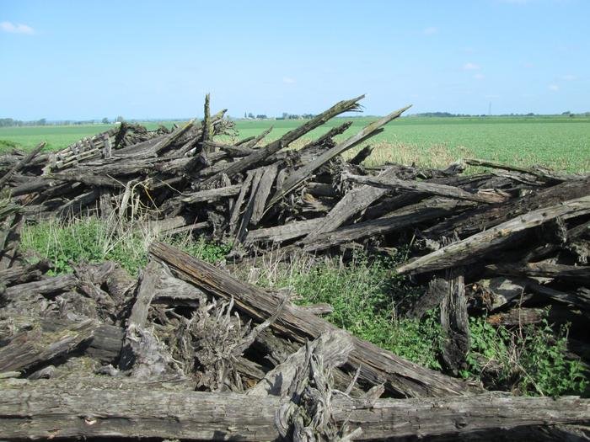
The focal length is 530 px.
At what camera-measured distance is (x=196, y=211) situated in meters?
9.12

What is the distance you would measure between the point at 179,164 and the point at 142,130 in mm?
3164

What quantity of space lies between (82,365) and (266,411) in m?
1.78

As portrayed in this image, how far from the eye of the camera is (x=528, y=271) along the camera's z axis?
5523mm

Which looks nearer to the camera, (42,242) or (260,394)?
(260,394)

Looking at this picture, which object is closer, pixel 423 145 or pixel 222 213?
pixel 222 213

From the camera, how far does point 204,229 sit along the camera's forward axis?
29.2 ft

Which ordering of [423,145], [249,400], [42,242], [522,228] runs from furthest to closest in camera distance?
[423,145] → [42,242] → [522,228] → [249,400]

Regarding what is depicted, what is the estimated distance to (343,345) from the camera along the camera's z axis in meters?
4.37

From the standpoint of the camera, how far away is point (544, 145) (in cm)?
4325

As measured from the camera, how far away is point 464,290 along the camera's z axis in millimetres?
5664

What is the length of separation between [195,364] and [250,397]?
3.07 ft

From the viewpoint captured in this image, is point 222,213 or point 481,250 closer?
point 481,250

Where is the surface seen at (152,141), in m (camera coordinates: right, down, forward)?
(-2.91, -1.64, 10.77)

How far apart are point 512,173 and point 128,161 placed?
6633 mm

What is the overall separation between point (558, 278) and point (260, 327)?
3245 mm

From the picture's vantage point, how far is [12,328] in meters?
4.24

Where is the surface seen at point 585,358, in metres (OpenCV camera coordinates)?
(2.80, 1.32, 5.07)

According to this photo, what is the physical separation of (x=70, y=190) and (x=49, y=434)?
7.76 m

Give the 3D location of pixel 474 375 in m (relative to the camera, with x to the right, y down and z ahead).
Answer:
(1.70, 1.47, 4.99)

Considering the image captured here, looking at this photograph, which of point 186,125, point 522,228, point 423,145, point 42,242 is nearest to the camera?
point 522,228

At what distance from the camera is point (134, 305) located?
487cm

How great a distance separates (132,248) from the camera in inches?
292
